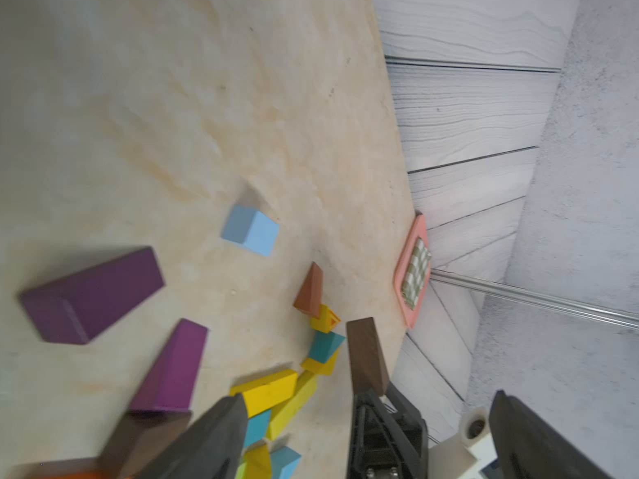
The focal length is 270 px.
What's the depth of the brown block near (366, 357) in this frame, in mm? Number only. 234
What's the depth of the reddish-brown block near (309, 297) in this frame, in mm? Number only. 338
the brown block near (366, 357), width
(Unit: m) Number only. 0.029
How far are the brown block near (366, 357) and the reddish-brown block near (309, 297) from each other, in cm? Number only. 12.8
